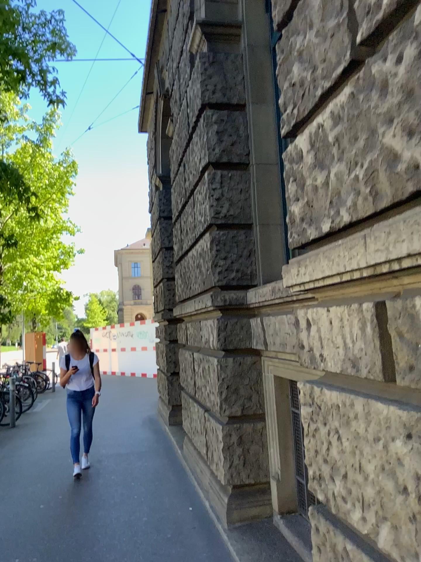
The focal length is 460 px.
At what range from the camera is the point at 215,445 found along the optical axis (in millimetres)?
3771

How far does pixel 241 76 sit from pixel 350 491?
3.38 m

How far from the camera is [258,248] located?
3.78 metres

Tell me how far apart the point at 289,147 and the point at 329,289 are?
67cm

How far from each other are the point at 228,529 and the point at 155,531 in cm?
60

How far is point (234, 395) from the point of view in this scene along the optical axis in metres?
3.67

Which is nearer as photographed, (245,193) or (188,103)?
(245,193)

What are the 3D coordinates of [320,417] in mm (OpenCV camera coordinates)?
(418, 528, 1782)

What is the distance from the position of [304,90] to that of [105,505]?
3.90m

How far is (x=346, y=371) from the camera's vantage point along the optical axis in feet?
5.27

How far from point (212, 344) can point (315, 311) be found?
2037 mm

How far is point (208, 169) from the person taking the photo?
12.7ft

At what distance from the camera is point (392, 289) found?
1433 millimetres

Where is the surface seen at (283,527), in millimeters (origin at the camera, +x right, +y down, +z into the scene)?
(490, 1695, 3184)

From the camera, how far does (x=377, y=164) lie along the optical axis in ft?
4.44

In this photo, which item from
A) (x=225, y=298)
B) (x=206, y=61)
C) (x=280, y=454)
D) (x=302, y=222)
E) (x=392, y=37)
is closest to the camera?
(x=392, y=37)

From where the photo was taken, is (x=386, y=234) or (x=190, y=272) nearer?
(x=386, y=234)

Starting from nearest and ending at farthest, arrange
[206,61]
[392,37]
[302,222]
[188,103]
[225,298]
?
[392,37] < [302,222] < [225,298] < [206,61] < [188,103]

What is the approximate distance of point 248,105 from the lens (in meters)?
3.91

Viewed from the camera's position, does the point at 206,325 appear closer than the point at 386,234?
No

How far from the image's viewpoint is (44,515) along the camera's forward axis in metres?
4.05

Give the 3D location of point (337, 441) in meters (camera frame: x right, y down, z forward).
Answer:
(0.45, 0.58, 1.66)

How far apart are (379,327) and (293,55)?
1.23m
